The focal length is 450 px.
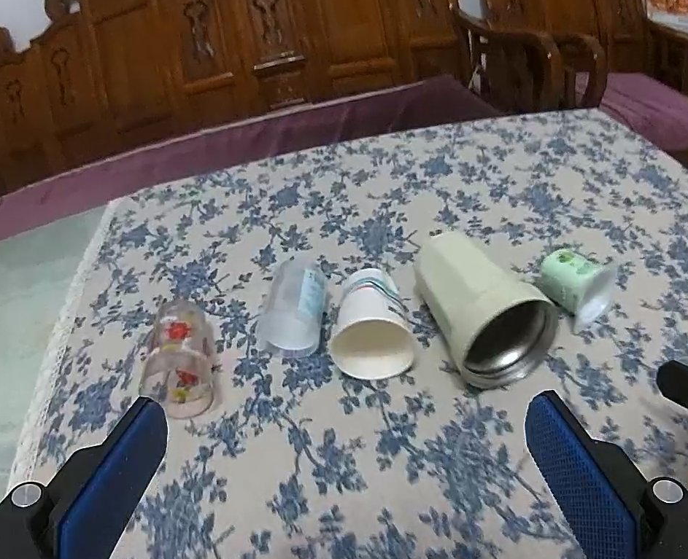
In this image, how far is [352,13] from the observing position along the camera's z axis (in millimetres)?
1208

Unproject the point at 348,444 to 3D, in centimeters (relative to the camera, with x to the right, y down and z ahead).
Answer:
(0.3, 13.2, 34.0)

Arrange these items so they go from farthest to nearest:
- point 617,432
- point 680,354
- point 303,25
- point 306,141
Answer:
point 303,25, point 306,141, point 680,354, point 617,432

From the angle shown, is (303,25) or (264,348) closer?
(264,348)

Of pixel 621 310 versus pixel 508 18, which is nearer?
pixel 621 310

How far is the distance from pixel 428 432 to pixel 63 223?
74.5cm

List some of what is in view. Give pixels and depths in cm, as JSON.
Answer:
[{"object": "white paper cup", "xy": [369, 324], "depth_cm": 35.5}, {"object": "small green-and-white cup", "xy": [575, 280], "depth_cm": 37.1}, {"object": "frosted plastic cup", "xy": [290, 307], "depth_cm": 39.5}, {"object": "floral tablecloth", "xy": [348, 506], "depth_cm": 30.1}, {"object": "large cream steel-lined tumbler", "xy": [484, 308], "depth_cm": 31.9}]

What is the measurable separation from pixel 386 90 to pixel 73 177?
1.03 metres

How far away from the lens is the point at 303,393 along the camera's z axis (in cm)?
38.5

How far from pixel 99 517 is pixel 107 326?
0.47m

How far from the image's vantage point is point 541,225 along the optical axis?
0.52 meters

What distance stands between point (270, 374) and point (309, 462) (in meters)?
0.10

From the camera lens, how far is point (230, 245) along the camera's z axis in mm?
574

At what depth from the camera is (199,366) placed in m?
0.38

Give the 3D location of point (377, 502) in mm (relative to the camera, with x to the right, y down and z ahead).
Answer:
(24, 163, 299)

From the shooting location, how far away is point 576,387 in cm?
34.3

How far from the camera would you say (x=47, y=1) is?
40.22 inches

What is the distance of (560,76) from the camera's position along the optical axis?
804mm
